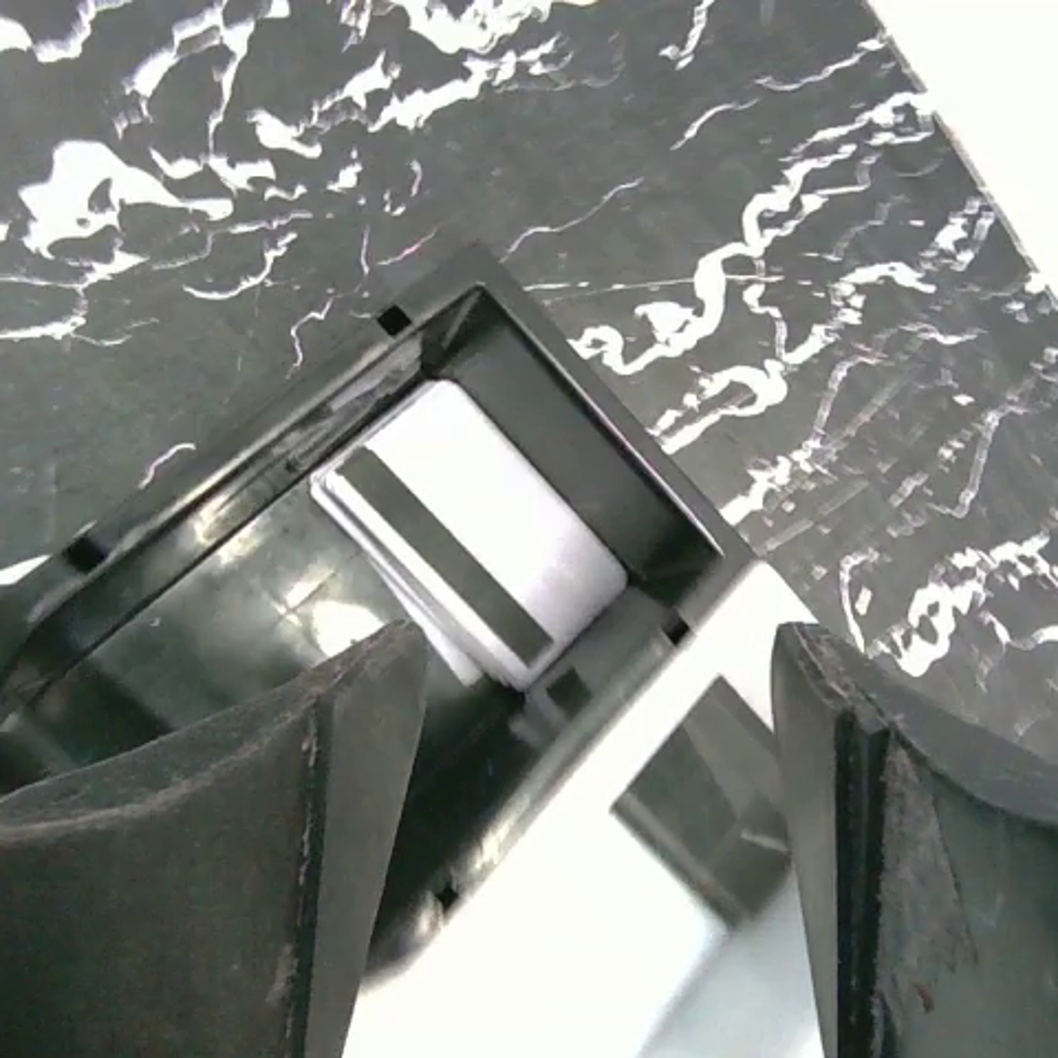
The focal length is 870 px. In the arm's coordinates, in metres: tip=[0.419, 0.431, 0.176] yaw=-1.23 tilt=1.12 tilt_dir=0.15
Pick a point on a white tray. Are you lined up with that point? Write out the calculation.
White tray: at (578, 926)
Where the gripper would land if it went straight down: (439, 673)
Error right in the image ~ 0.050 m
Error up in the image ~ -0.084 m
Image right, in the arm's axes = (cos(yaw), sin(yaw)) = (cos(-1.23), sin(-1.23)) = (0.334, -0.942)
Image up, in the arm's axes = (-sin(yaw), cos(yaw)) = (0.942, 0.334)
Move = error right * image right + error up * image up = 0.050 * (0.334, -0.942) + (-0.084) * (0.942, 0.334) = (-0.062, -0.075) m
New position = tip + move = (0.419, 0.431) + (-0.062, -0.075) = (0.357, 0.356) m
Length of the move = sqrt((-0.062)**2 + (-0.075)**2) = 0.097 m
Lined up (within 0.02 m)? 0.097 >= 0.02, so no
